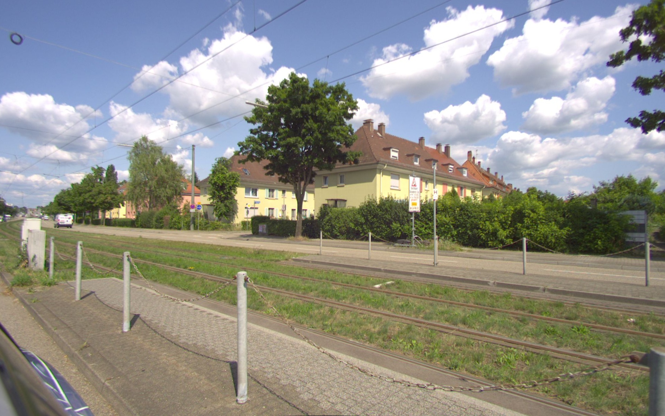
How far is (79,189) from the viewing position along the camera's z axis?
7712 centimetres

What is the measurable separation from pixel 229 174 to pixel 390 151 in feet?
69.4

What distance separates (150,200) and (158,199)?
13.4ft

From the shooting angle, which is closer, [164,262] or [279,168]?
[164,262]

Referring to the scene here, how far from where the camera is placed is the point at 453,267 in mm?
11916

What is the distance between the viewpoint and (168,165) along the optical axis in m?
61.8

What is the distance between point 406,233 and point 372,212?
3.12 m

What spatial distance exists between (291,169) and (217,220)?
2693 cm

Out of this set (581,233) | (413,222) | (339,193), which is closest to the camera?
(581,233)

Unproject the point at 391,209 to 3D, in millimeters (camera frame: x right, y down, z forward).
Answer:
(4414, 214, 23799)

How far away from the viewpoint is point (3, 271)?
8.87 m

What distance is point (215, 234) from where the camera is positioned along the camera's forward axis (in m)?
41.3

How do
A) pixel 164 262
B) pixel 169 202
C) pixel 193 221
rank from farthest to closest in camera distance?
pixel 169 202 → pixel 193 221 → pixel 164 262

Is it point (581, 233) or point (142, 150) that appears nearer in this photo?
point (581, 233)

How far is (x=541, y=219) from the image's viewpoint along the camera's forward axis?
17552mm

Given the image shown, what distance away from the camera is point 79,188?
7710 cm

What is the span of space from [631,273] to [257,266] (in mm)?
12754

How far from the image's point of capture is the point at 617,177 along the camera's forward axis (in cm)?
4244

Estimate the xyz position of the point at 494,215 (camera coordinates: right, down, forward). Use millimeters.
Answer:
(9150, 446, 18916)

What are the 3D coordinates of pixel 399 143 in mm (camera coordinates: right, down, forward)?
(8327, -7103, 40059)

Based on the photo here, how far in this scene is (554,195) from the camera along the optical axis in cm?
4594

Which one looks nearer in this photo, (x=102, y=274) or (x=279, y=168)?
(x=102, y=274)

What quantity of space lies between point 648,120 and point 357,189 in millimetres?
20934
